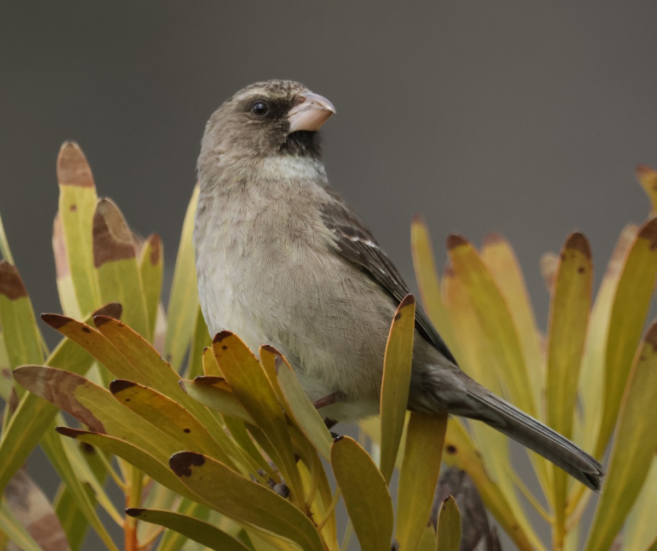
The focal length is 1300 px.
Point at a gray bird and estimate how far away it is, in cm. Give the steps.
Location: (322, 274)
Edge pixels: (203, 136), (591, 487)
Apparent size = sqrt((591 - 203)**2 + (487 - 136)**2) = 523 px
True size ~ 14.7 cm
Depth = focal length * true size / apparent size = 1300 * 14.7 / 523 = 36.5 cm
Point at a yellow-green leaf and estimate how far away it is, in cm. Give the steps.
Location: (566, 350)
Edge pixels: (555, 537), (577, 232)
Apparent size = sqrt((577 - 555)**2 + (537 - 232)**2) = 306 px
True size ~ 7.2 cm
Depth = focal length * true size / apparent size = 1300 * 7.2 / 306 = 30.6 cm
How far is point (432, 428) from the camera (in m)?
0.29
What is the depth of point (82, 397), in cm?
25.8
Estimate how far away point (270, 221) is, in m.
0.37
